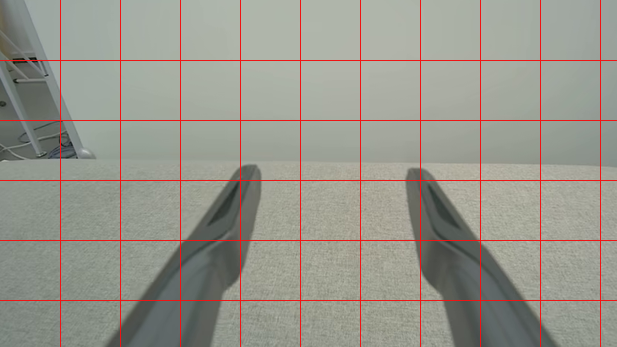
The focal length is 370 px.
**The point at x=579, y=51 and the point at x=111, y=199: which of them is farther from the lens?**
the point at x=579, y=51

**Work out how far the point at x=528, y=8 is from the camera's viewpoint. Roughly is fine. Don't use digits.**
five hundred twenty-four millimetres

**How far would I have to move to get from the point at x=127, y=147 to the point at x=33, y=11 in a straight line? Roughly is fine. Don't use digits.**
three hundred twenty-three millimetres

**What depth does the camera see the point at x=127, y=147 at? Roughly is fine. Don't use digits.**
eight hundred thirty-eight millimetres

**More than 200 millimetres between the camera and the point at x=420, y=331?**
yes

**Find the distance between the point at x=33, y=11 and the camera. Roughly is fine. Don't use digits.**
six hundred ninety-four millimetres

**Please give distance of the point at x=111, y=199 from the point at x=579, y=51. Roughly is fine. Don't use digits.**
seven hundred two millimetres

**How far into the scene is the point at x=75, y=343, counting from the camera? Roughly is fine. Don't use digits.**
two hundred seventy-seven millimetres

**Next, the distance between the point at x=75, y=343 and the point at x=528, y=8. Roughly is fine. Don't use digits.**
six hundred seventy-seven millimetres

